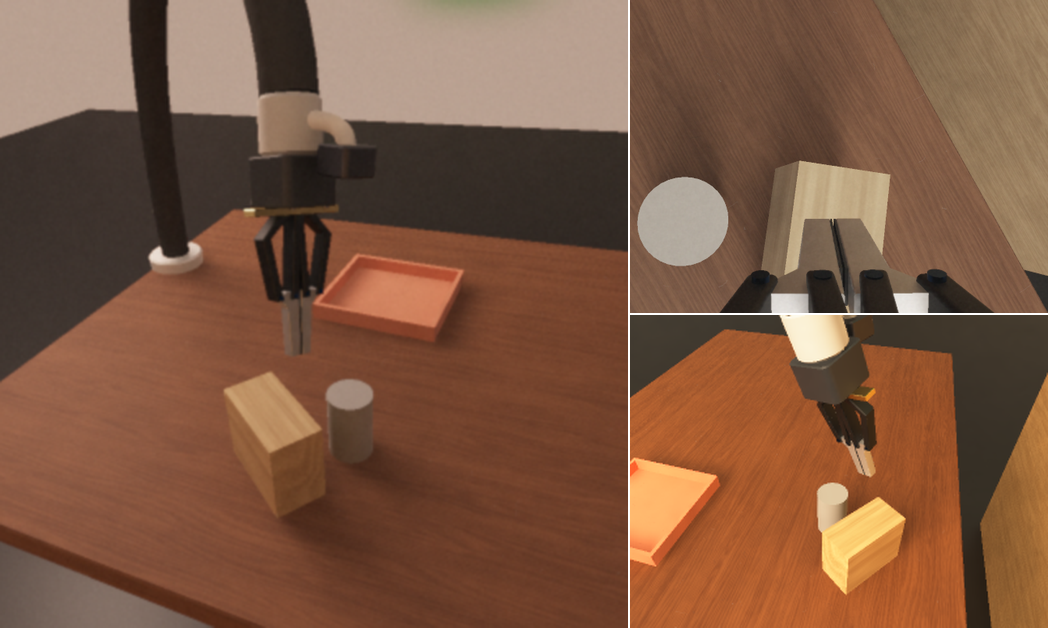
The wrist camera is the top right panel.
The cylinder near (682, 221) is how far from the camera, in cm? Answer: ~21 cm
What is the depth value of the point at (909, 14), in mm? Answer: ~804 mm
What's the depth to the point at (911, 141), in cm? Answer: ~33 cm
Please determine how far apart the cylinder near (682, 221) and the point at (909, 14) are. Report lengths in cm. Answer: ~71 cm
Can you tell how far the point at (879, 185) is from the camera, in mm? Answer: ~231 mm
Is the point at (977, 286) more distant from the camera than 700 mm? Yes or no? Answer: No
